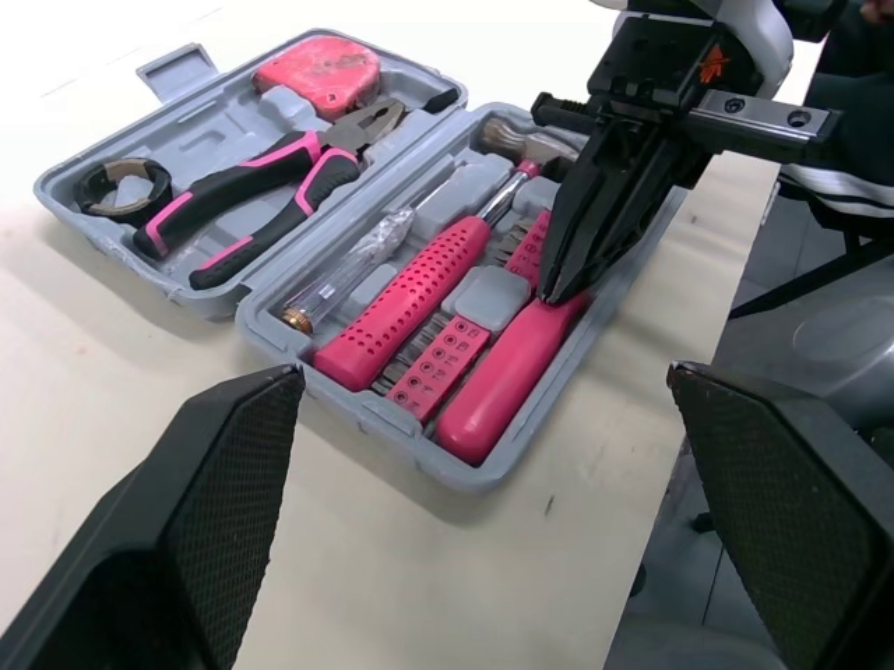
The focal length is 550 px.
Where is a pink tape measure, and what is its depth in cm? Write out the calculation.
Pixel: (319, 67)
Endpoints: (278, 55), (374, 95)
Apparent size = sqrt((374 - 278)^2 + (95 - 55)^2) = 104 px
Physical size: about 6.3 cm
Distance = focal length * physical size / apparent size = 550 * 6.3 / 104 = 33.3 cm
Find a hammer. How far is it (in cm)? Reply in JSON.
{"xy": [520, 136], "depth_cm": 29.4}
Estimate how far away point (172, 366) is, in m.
0.22
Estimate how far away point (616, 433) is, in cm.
20.5
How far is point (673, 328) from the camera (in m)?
0.24
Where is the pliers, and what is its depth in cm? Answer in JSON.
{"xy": [342, 138], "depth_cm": 28.1}
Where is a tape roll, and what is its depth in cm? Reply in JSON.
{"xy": [127, 170], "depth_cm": 26.7}
